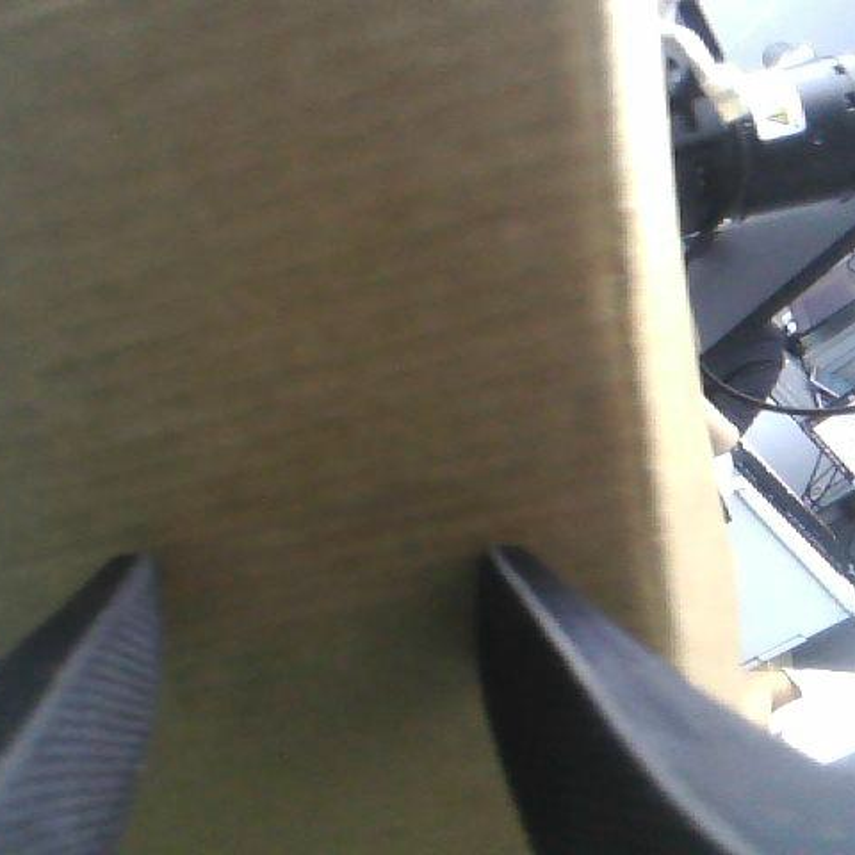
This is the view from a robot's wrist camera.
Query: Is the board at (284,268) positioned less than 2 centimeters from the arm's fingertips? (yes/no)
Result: No.
